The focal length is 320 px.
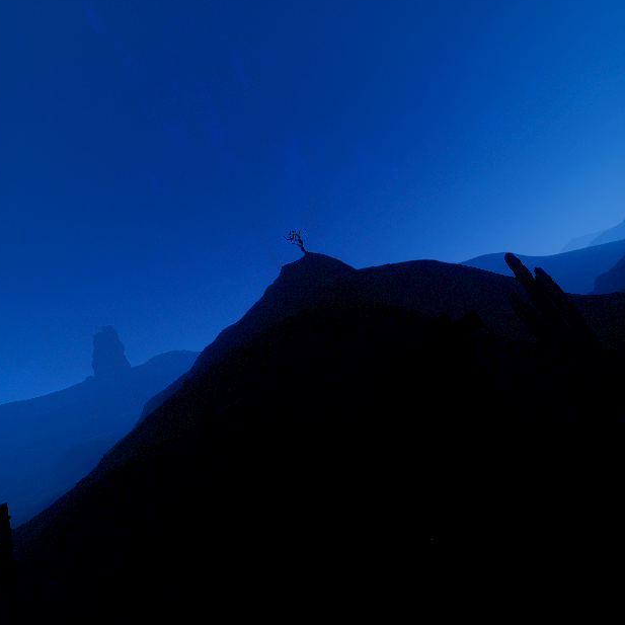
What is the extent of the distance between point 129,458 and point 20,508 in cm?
9045

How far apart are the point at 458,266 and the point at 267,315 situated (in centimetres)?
1938

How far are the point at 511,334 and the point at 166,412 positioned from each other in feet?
65.4

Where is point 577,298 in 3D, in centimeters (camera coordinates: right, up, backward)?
(1946, 106, -2400)

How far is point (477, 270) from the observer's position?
97.8ft

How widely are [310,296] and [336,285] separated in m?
2.23

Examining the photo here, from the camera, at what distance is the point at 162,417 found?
17663mm

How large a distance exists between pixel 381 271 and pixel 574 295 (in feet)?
48.4

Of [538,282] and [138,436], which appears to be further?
[138,436]

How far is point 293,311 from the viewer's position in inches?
914

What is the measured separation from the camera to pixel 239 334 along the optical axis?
37.3 m

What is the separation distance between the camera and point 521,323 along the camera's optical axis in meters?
21.1

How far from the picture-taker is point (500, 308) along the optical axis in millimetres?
23641

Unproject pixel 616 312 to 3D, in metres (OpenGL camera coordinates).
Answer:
(16.37, 0.02, -17.66)

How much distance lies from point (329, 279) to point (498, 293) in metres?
15.2

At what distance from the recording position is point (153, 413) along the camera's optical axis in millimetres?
21866

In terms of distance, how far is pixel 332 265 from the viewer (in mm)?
37000

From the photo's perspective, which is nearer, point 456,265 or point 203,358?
point 456,265

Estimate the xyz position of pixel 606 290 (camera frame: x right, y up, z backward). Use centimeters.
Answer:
(5904, 454, -6582)

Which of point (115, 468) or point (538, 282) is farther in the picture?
point (115, 468)

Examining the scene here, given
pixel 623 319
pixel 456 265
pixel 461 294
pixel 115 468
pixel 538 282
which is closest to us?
pixel 538 282

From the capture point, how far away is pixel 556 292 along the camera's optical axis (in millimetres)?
9947

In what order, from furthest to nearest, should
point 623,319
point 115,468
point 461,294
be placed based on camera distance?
point 461,294 > point 623,319 > point 115,468
